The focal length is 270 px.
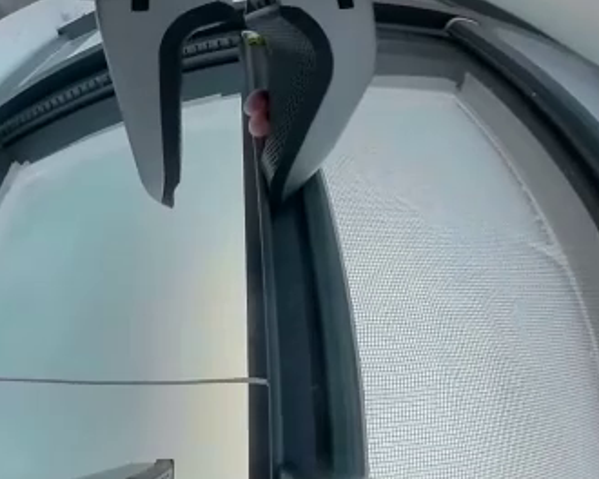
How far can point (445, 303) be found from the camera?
0.712 ft

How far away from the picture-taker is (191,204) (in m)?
0.278

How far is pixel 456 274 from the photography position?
0.234 m

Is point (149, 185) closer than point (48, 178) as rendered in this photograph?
Yes

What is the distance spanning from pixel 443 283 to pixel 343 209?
0.109 meters

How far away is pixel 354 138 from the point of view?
1.116 feet

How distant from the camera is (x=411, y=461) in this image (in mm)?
145

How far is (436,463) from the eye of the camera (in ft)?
0.473

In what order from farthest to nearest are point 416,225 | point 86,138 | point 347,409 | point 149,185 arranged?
point 86,138 > point 416,225 > point 149,185 > point 347,409

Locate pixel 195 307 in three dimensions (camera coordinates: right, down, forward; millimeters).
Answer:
(-84, 53, 207)

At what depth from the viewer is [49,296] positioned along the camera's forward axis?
20.8cm

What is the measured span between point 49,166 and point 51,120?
0.252 feet

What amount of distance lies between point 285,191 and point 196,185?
182 mm

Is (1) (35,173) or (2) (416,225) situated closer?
(2) (416,225)

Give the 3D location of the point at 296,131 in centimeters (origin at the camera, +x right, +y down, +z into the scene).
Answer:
(0.0, -5.0, 13.4)

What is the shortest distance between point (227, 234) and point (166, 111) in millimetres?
152

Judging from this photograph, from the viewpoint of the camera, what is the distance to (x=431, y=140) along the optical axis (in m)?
0.346
